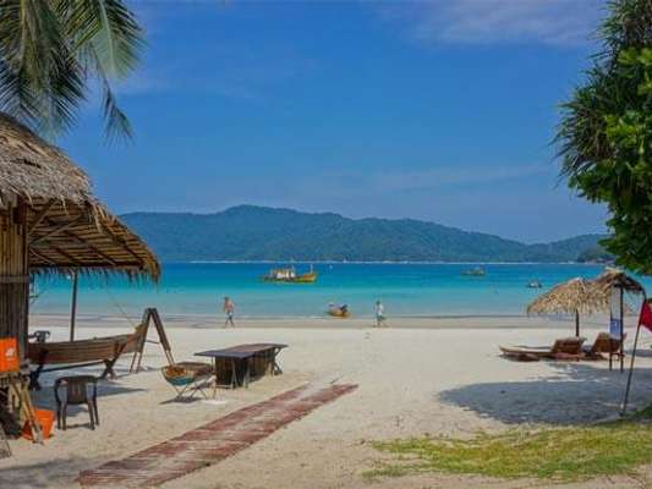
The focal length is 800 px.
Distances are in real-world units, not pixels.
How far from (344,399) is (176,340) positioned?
440 inches

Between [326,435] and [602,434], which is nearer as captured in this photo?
[602,434]

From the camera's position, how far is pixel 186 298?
5311 cm

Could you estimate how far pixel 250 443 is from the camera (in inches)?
326

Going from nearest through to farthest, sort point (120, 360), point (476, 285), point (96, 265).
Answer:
point (96, 265) < point (120, 360) < point (476, 285)

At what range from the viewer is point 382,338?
21.8m

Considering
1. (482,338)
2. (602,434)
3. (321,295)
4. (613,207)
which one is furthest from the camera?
(321,295)

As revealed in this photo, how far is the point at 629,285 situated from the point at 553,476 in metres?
5.81

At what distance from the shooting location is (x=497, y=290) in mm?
65634

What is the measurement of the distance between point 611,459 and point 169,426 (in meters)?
5.32

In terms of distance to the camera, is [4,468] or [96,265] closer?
[4,468]

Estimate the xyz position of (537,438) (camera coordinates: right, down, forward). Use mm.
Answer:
(2083, 1908, 7808)

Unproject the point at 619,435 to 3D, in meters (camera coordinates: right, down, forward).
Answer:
(2.61, 1.70, 7.04)

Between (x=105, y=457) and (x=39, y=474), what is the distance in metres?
0.78

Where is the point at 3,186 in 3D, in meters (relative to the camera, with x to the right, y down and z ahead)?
(-3.24, -0.58, 8.06)

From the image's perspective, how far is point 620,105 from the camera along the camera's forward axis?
8942mm

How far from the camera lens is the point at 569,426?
9085 millimetres

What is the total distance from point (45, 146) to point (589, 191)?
259 inches

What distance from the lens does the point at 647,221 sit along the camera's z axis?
27.8 feet

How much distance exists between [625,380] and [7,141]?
9.78 metres

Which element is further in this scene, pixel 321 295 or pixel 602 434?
pixel 321 295

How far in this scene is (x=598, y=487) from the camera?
5328mm

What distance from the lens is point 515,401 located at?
10.9 meters
